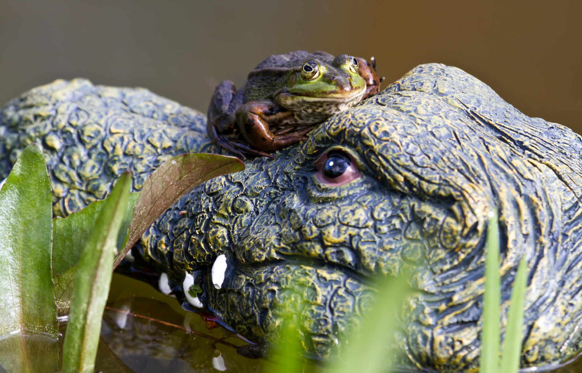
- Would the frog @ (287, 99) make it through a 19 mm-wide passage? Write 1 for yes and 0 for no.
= 0
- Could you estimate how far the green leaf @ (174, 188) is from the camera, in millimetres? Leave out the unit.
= 194
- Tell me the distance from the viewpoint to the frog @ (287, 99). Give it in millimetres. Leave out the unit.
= 228
